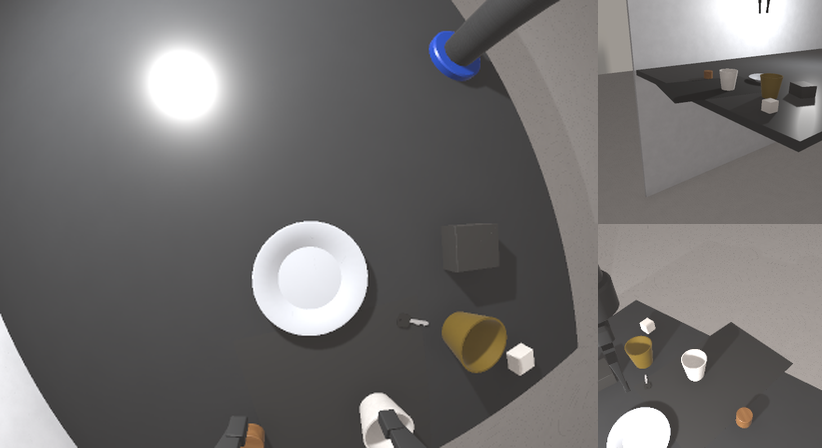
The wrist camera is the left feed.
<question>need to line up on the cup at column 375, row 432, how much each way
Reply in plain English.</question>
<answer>About 11.8 centimeters to the right and 21.3 centimeters down.</answer>
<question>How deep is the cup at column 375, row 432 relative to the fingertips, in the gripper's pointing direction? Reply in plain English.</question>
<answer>Approximately 25.5 centimeters.</answer>
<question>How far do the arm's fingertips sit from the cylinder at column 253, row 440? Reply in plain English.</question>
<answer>Distance is 34.0 centimeters.</answer>
